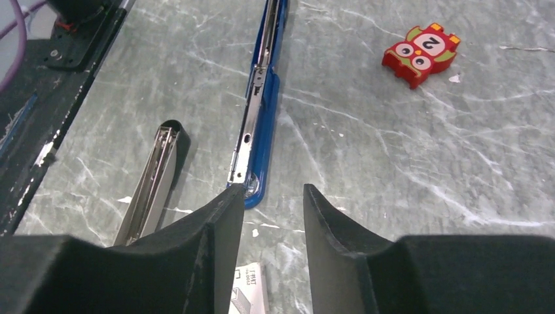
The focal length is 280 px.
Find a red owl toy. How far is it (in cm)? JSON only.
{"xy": [421, 55], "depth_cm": 29.3}
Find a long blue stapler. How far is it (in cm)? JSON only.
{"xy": [253, 148], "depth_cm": 27.2}
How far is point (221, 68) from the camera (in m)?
0.346
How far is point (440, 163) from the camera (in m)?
0.265
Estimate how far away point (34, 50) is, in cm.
39.9
